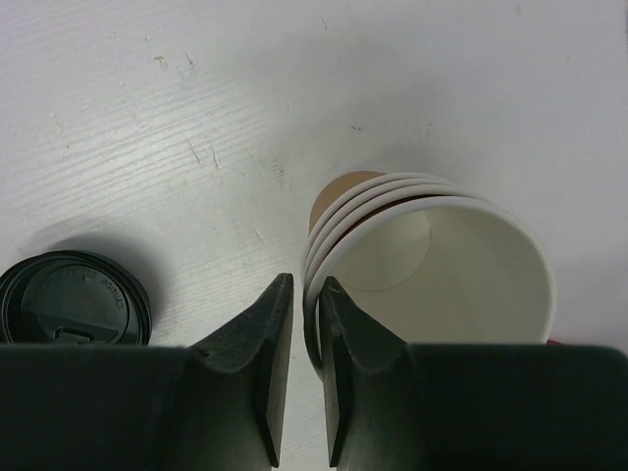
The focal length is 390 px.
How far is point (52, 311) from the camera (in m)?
0.236
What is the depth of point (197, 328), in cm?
26.6
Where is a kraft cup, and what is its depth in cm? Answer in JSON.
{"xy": [444, 269], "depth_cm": 19.4}
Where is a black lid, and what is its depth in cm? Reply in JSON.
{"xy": [64, 296], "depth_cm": 23.4}
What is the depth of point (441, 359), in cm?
3.3
